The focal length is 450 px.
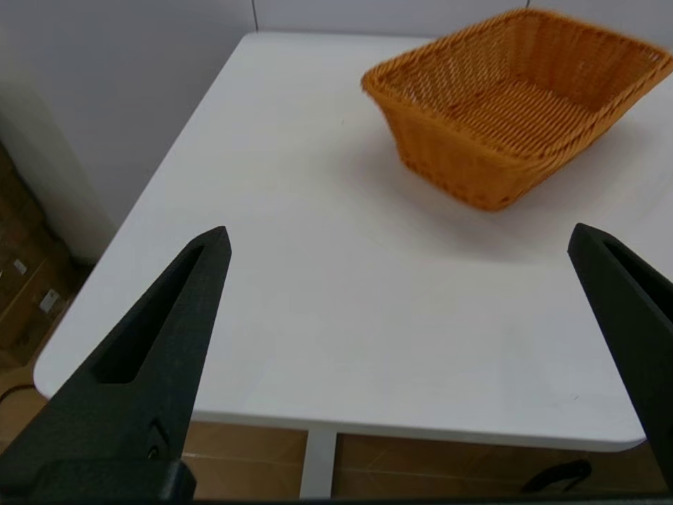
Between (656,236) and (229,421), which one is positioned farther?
(656,236)

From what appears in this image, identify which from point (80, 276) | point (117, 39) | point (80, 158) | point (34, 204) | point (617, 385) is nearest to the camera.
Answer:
point (617, 385)

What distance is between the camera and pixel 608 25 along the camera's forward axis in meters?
0.631

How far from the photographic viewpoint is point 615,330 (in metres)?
0.096

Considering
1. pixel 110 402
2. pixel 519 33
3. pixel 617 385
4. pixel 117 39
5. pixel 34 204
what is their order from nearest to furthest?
pixel 110 402 → pixel 617 385 → pixel 519 33 → pixel 117 39 → pixel 34 204

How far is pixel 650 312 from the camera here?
0.083 meters

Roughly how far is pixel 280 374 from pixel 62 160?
2.949 ft

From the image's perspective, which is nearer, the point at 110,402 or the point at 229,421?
the point at 110,402

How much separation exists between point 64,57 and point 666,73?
867 millimetres

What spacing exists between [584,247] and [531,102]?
495 millimetres

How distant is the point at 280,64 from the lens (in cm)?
62.6

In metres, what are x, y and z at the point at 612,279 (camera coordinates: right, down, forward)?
(0.063, 0.006, 0.098)

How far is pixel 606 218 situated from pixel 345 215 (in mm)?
242

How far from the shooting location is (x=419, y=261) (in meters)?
0.374

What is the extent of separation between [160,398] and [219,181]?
1.307 feet

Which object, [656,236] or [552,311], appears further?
[656,236]

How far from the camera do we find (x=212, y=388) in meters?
0.305

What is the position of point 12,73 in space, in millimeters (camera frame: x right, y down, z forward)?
(-564, -313, 838)

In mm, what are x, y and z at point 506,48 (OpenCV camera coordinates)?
(208, -250, 539)

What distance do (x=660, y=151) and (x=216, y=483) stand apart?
2.982 ft

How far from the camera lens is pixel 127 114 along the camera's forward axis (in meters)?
0.858

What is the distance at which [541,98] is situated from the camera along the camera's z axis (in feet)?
1.781

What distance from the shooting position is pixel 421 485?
844 mm
